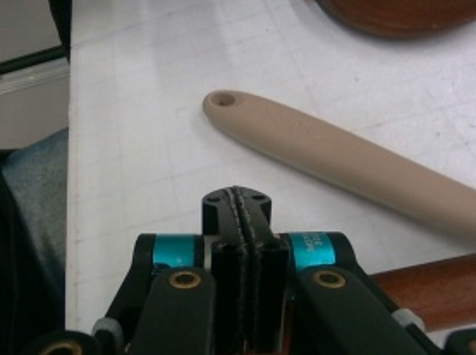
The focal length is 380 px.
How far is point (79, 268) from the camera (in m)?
0.157
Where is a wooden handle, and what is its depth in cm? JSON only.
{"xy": [313, 146], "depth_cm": 14.3}
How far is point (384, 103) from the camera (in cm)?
16.7
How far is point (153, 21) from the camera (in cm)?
23.4
